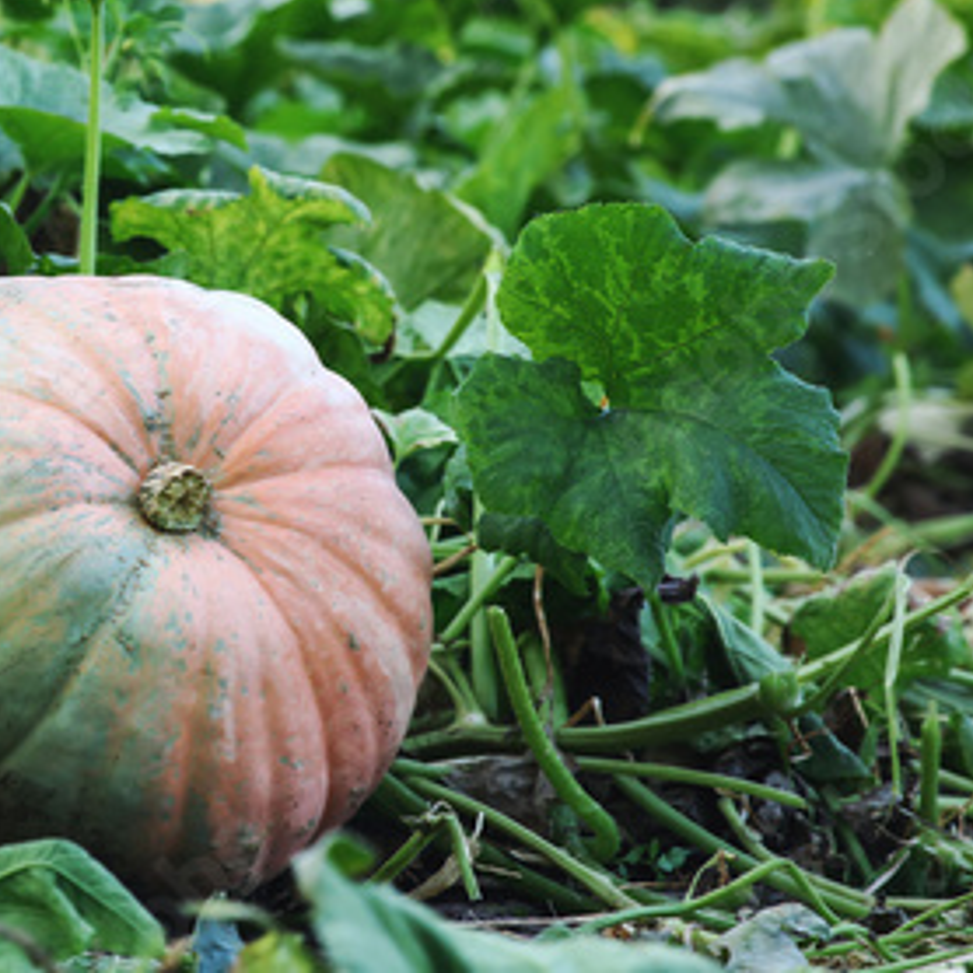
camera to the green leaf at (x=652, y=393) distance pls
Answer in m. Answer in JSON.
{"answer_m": 1.27}
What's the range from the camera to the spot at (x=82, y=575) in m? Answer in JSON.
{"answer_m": 1.19}
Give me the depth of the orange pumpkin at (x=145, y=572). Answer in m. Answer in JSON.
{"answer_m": 1.20}
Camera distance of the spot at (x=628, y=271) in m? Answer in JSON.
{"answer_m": 1.25}
